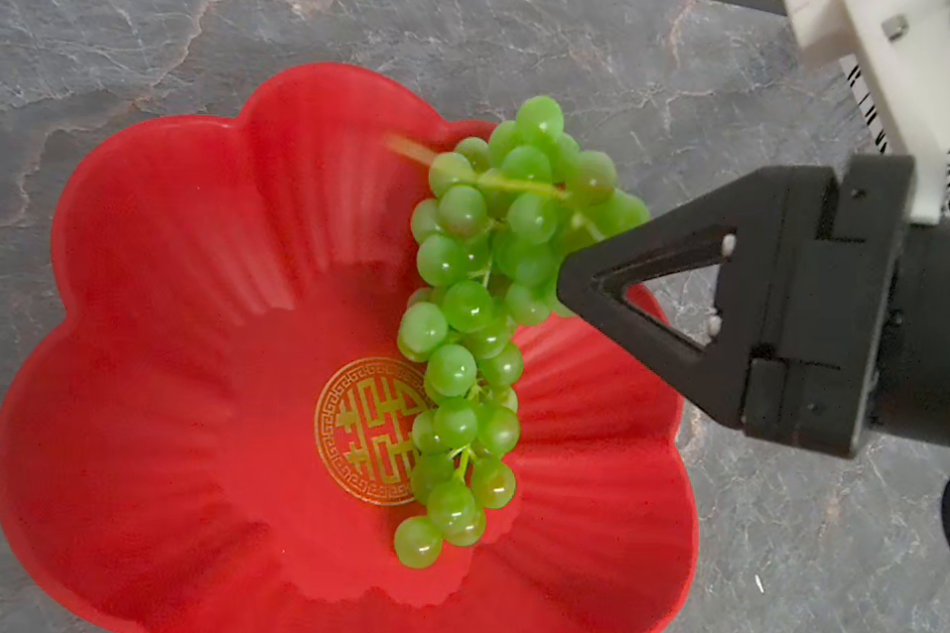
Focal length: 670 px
How much is the width of the gold emblem seen at (369, 431)?
1.6 inches
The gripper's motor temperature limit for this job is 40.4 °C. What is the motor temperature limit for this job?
40.4 °C
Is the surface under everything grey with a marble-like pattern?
Yes, the surface is grey with lighter marble-like veins.
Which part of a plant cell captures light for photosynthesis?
The chloroplast
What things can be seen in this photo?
Green grapes, a red dish, a black gripper, a grey surface
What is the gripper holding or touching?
A bunch of green grapes
